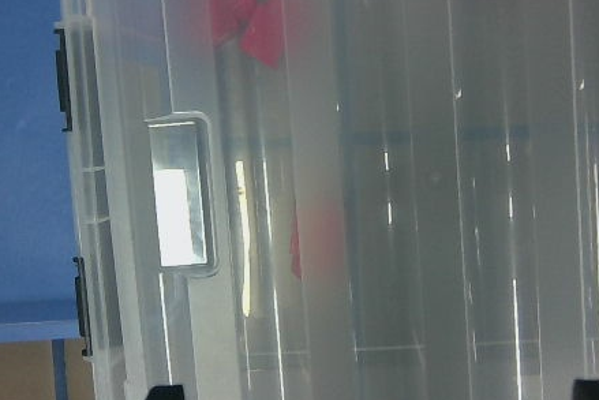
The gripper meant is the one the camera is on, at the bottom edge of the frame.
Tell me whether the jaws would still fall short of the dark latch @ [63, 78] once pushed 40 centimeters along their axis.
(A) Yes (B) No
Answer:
B
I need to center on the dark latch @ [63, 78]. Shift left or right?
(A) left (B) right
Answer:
A
